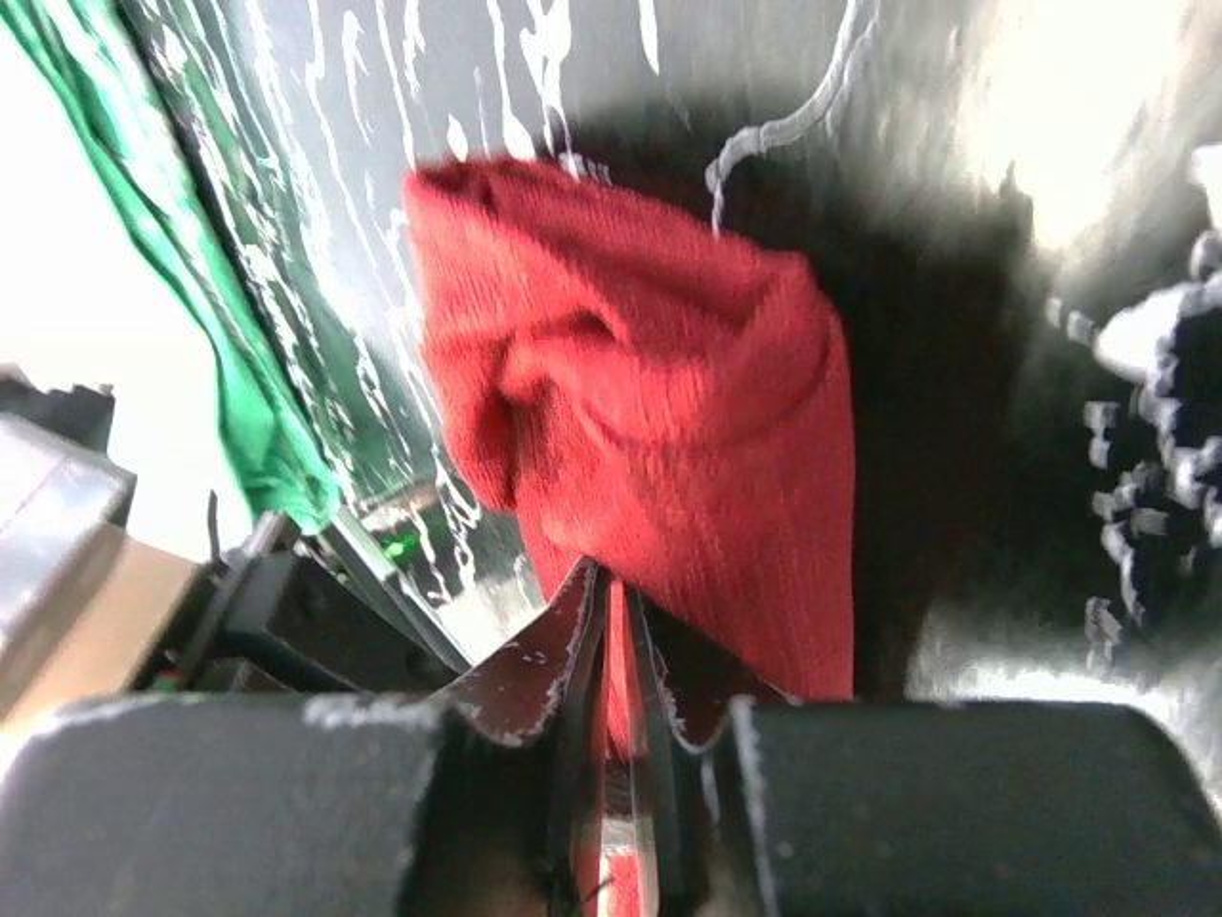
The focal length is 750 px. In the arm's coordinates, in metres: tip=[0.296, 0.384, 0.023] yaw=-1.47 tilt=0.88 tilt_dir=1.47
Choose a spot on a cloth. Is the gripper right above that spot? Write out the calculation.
Cloth: at (638, 371)
Going straight down, the gripper lands at: (656, 534)
Error right in the picture: about 0.019 m (measured parallel to the ground, though from here the point appears left of the landing spot)
Error up in the picture: about 0.060 m
Picture right, in the arm's axes = (cos(yaw), sin(yaw)) = (cos(-1.47), sin(-1.47)) = (0.101, -0.995)
Picture up, in the arm's axes = (-sin(yaw), cos(yaw)) = (0.995, 0.101)
Move = error right * picture right + error up * picture up = 0.019 * (0.101, -0.995) + 0.060 * (0.995, 0.101) = (0.062, -0.013) m
New position = tip + move = (0.296, 0.384) + (0.062, -0.013) = (0.358, 0.371) m
Length of the move = sqrt(0.062^2 + (-0.013)^2) = 0.063 m
Lined up (within 0.02 m)? 0.063 >= 0.02, so no
